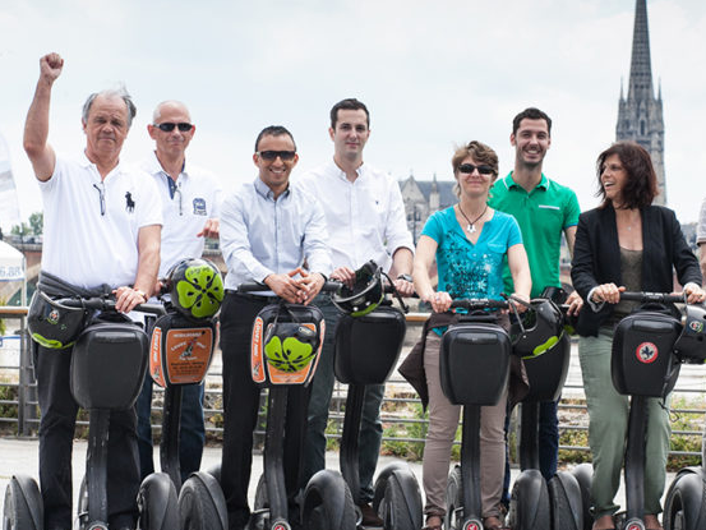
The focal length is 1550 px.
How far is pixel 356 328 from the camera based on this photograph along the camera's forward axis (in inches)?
251

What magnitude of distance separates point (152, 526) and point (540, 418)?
2173 mm

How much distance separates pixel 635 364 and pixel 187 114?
8.23 ft

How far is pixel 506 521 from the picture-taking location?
22.2 ft

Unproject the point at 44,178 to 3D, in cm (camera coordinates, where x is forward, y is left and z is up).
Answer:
(593, 118, 33)

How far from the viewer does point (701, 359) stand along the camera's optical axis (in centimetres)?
612

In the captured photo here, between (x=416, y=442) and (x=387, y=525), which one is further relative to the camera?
(x=416, y=442)

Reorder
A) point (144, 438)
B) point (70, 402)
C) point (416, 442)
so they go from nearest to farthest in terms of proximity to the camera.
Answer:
point (70, 402)
point (144, 438)
point (416, 442)

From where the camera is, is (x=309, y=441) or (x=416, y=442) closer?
(x=309, y=441)

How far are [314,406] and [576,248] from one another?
1.34 metres

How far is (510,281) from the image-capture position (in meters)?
6.99

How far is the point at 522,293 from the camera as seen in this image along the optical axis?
6363 mm

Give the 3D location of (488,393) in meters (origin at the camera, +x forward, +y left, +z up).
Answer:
(6.06, -0.53, -0.50)

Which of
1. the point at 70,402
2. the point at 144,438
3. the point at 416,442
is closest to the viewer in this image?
the point at 70,402

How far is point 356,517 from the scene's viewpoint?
20.7 ft

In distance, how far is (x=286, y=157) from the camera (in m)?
6.39

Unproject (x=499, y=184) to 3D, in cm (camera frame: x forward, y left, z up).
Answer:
(743, -70, 39)

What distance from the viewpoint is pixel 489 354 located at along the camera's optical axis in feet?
19.8

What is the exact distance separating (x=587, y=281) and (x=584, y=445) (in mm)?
5145

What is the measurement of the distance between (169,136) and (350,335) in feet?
4.88

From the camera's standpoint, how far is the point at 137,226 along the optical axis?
6.10m

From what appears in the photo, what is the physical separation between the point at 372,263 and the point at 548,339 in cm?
79
